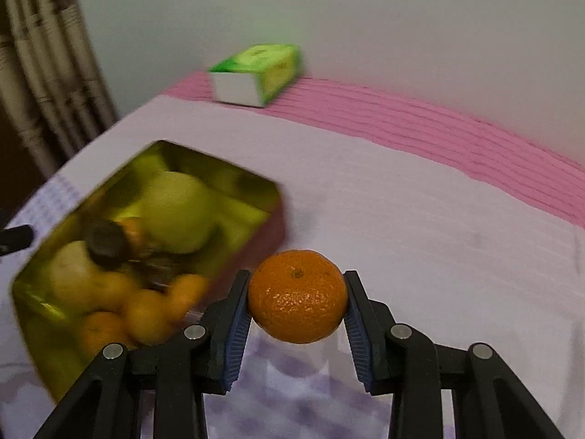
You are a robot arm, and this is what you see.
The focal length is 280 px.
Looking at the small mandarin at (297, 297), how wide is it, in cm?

3.6cm

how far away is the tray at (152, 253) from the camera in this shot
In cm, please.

20.6cm

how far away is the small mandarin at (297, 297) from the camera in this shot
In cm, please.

8.9cm

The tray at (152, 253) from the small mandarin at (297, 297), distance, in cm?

16.5cm

